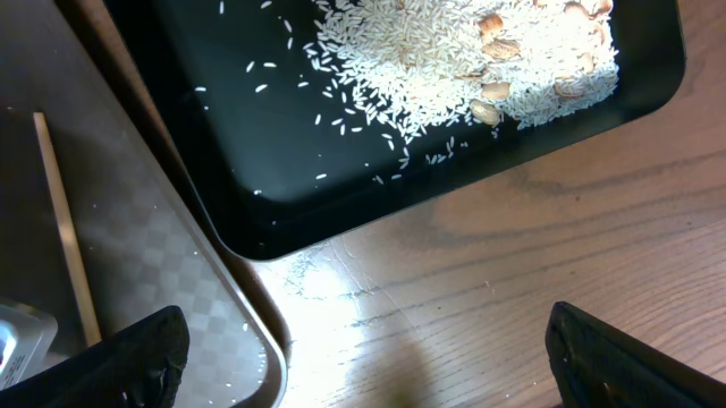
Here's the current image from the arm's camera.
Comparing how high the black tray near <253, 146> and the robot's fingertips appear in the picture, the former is higher.
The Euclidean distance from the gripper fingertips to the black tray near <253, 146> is 6.4in.
